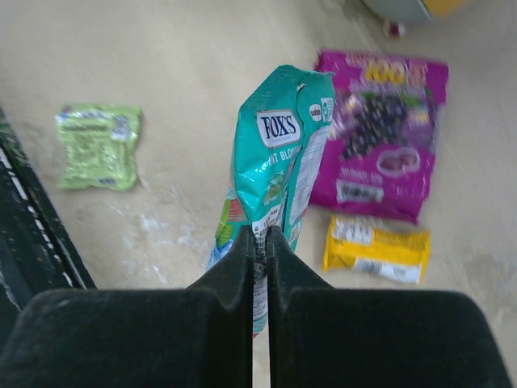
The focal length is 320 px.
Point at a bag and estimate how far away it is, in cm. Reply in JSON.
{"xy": [284, 119], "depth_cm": 13.9}
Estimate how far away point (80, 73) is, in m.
0.36
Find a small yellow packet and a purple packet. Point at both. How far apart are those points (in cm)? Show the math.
Small yellow packet: at (380, 246), depth ≈ 34.0 cm
Purple packet: at (377, 162), depth ≈ 31.5 cm
Gap in the image plane ≈ 8.9 cm
Depth gap = 34.0 - 31.5 = 2.5 cm
Total distance = √(gap in the image plane² + depth gap²) = √(8.9² + 2.5²) = 9.2 cm
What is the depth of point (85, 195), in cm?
36.1
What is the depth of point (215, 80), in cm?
36.6
